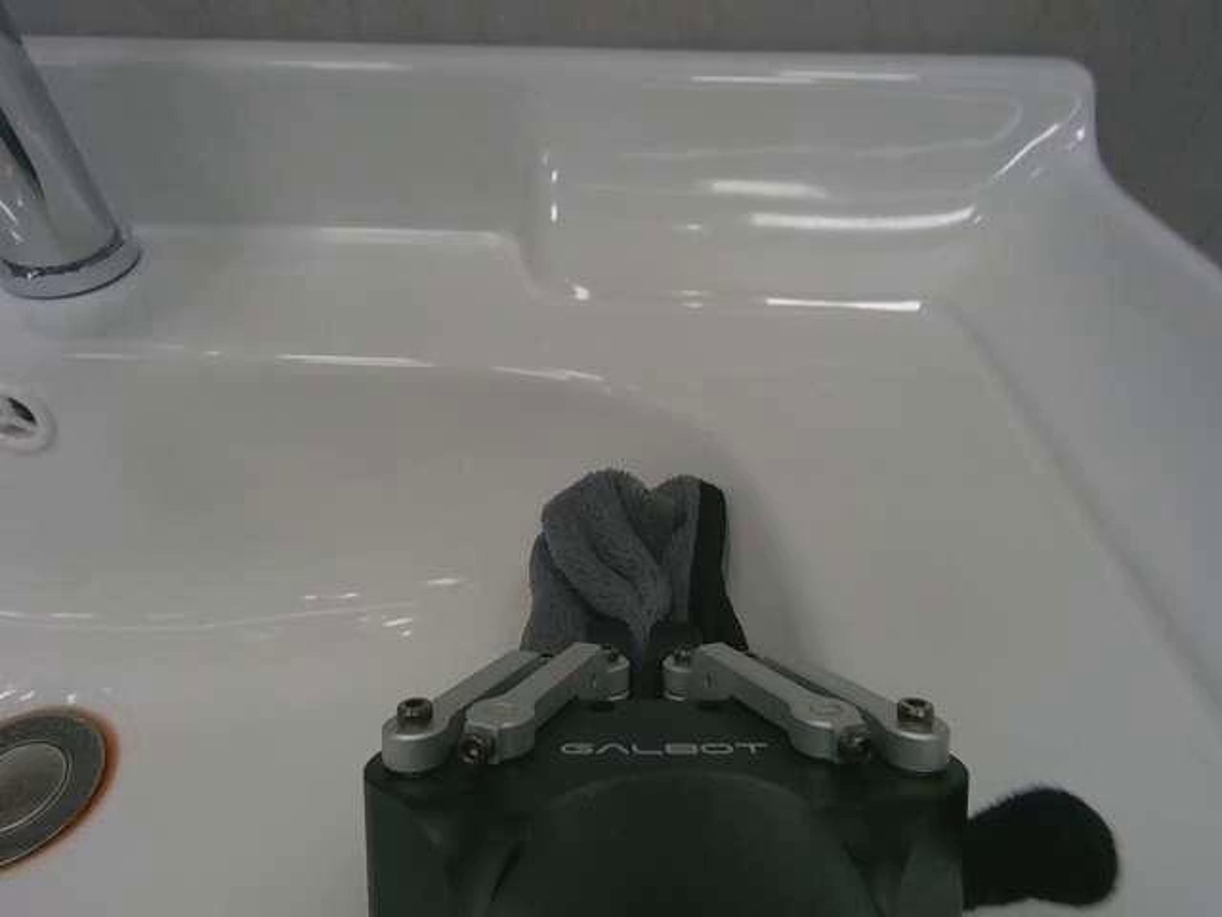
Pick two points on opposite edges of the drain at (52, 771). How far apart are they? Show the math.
Physical size ≈ 4.5 cm
Endpoints: (52, 713), (52, 837)
Size in the image = 837 - 713 = 124 px
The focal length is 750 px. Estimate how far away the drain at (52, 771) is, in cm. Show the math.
Distance from the camera = focal length · physical size / size in the image = 750 · 4.5 / 124 = 27.2 cm
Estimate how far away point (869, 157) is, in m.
0.29
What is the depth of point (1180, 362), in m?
0.20
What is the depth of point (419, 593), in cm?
28.0
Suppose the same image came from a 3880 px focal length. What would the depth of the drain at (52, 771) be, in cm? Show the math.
Distance from the camera = focal length · physical size / size in the image = 3880 · 4.5 / 124 = 140.8 cm
